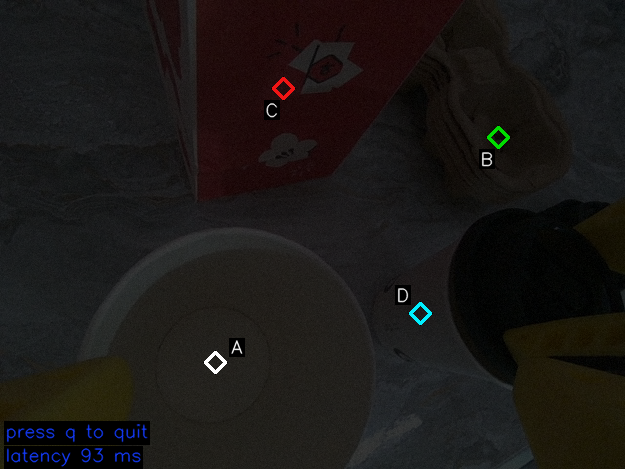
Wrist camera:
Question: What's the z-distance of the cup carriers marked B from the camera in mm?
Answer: 339 mm

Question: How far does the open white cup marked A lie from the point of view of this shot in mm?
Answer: 210 mm

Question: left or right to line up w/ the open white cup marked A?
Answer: Left

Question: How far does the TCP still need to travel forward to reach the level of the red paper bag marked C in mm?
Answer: 118 mm

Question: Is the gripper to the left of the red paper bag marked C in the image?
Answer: No

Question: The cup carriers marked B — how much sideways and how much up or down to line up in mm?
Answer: 157 mm right, then 4 mm up

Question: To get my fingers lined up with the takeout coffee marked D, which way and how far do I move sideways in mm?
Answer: 54 mm right

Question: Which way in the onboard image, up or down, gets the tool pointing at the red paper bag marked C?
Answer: Up

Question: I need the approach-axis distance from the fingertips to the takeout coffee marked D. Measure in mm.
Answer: 103 mm

